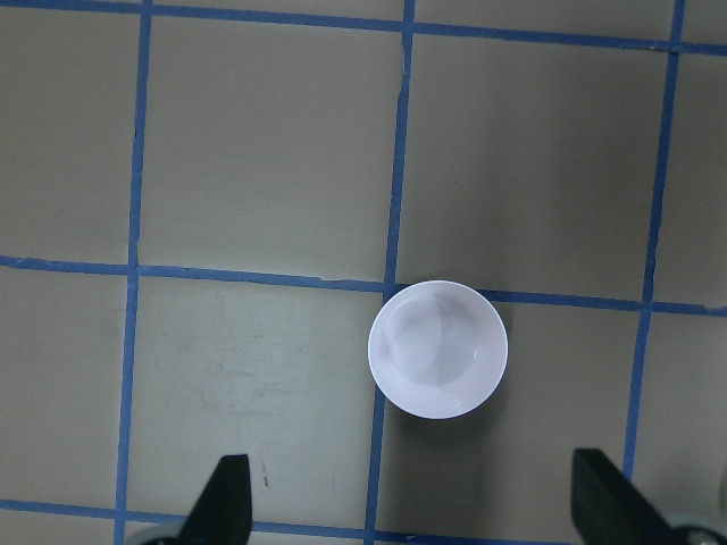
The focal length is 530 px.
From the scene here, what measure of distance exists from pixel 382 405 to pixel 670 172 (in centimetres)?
34.6

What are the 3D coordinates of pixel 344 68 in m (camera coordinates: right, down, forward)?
(-0.026, -0.184, 0.483)

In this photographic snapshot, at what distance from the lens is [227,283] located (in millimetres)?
501

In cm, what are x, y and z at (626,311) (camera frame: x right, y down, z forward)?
(23.9, 3.8, 50.0)

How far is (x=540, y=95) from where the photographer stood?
48.4 centimetres

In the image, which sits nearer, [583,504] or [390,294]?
[583,504]

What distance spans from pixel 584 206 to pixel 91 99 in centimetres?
46.5

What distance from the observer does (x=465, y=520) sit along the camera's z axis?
0.515m

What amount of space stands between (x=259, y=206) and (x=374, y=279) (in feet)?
0.417

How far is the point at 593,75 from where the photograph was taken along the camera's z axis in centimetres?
48.2

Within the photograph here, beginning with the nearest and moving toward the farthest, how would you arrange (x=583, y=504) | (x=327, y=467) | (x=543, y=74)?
(x=583, y=504) → (x=543, y=74) → (x=327, y=467)

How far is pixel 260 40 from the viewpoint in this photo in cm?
48.1

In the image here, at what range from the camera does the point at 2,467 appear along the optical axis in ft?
1.692

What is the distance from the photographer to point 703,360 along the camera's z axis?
0.504m

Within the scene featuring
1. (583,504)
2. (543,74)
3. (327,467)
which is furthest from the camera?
(327,467)

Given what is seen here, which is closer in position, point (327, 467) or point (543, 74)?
point (543, 74)

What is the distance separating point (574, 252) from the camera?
1.629ft

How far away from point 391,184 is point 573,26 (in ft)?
0.709

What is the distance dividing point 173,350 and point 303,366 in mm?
125

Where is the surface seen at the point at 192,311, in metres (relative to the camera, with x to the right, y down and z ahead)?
(-0.171, 0.039, 0.504)

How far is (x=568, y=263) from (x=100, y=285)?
0.441 meters

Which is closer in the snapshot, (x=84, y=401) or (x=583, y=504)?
(x=583, y=504)

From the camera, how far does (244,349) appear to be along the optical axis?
506 millimetres
